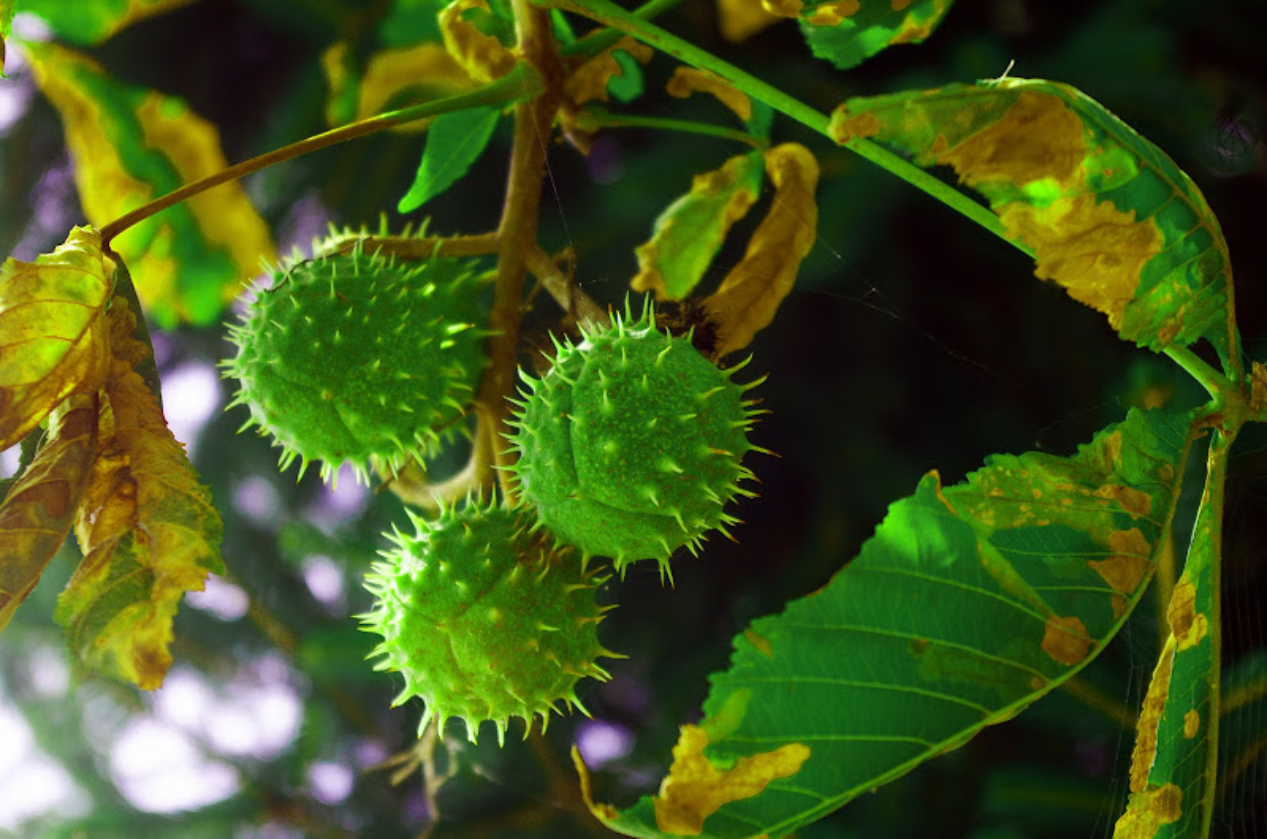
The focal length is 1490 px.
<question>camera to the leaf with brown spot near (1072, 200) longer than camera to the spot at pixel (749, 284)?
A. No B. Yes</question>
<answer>A.</answer>
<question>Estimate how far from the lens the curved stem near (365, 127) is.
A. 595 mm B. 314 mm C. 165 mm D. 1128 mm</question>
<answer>B.</answer>
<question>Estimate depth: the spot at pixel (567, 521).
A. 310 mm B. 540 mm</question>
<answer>A.</answer>
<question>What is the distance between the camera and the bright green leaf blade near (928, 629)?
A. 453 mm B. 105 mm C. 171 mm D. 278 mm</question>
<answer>D.</answer>
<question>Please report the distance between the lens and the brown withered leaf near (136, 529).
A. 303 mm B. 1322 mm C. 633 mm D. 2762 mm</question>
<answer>A.</answer>
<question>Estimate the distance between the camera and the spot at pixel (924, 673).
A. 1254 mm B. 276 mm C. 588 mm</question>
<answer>B.</answer>
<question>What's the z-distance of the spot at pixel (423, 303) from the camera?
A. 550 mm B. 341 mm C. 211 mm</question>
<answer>B.</answer>
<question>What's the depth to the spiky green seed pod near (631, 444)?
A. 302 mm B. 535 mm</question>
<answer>A.</answer>
